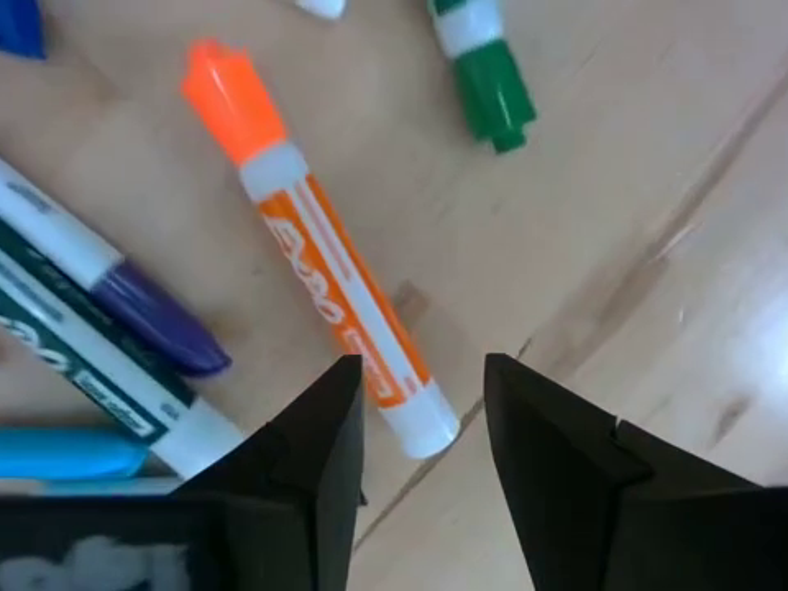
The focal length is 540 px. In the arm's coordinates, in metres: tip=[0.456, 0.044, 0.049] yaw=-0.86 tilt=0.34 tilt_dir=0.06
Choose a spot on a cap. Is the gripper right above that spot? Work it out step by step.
Cap: pixel (494, 96)
Going straight down, the gripper lands at: (397, 349)
Gap right in the image ≈ 0.026 m
Gap up in the image ≈ 0.067 m
Image right, in the arm's axes = (cos(yaw), sin(yaw)) = (cos(-0.86), sin(-0.86)) = (0.652, -0.758)
Image up, in the arm's axes = (-sin(yaw), cos(yaw)) = (0.758, 0.652)
Move = gap right × image right + gap up × image up = 0.026 × (0.652, -0.758) + 0.067 × (0.758, 0.652) = (0.068, 0.024) m
Goal = tip + move = (0.456, 0.044) + (0.068, 0.024) = (0.524, 0.068) m
Distance to move = √(0.068² + 0.024²) = 0.072 m
Lined up (within 0.02 m)? 0.072 ≥ 0.02, so no
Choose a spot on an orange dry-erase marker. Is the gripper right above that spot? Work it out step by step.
Orange dry-erase marker: pixel (225, 91)
Going straight down, the gripper lands at: (397, 349)
Gap right in the image ≈ -0.043 m
Gap up in the image ≈ 0.065 m
Image right, in the arm's axes = (cos(yaw), sin(yaw)) = (cos(-0.86), sin(-0.86)) = (0.652, -0.758)
Image up, in the arm's axes = (-sin(yaw), cos(yaw)) = (0.758, 0.652)
Move = gap right × image right + gap up × image up = -0.043 × (0.652, -0.758) + 0.065 × (0.758, 0.652) = (0.021, 0.075) m
Goal = tip + move = (0.456, 0.044) + (0.021, 0.075) = (0.477, 0.119) m
Distance to move = √(0.021² + 0.075²) = 0.078 m
Lined up (within 0.02 m)? 0.078 ≥ 0.02, so no
